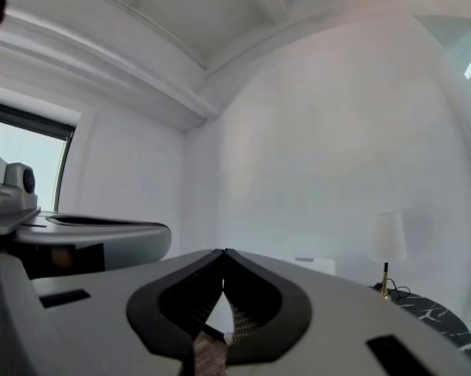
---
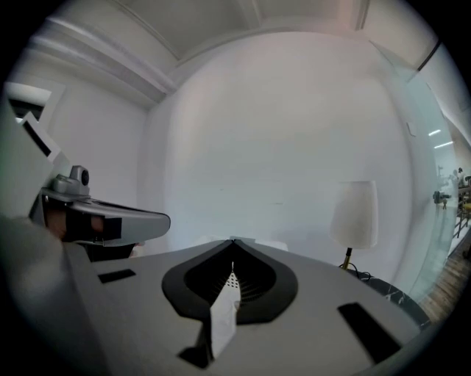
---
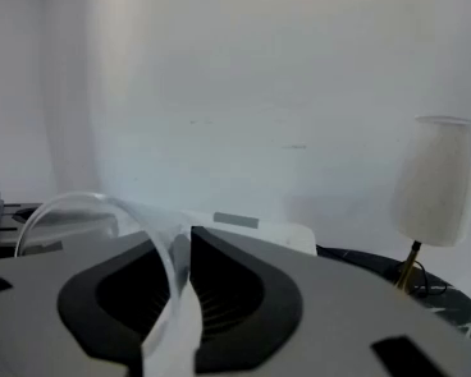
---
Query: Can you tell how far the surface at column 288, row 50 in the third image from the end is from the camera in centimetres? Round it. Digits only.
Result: 97
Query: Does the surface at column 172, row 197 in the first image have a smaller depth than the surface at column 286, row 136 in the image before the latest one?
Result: No
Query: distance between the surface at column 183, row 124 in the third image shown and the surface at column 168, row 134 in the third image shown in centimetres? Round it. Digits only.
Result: 7
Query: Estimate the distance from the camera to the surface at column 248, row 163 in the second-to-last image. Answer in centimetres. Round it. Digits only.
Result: 53
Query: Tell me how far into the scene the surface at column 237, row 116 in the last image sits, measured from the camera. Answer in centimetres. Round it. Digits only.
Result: 48
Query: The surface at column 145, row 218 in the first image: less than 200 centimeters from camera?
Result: Yes
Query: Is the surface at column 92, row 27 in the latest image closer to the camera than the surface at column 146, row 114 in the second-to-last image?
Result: Yes
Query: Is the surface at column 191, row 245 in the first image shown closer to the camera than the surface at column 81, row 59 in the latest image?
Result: No
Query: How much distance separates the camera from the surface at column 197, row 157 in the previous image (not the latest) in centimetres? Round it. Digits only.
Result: 65
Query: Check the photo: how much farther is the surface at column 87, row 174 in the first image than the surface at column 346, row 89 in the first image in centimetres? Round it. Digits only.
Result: 14
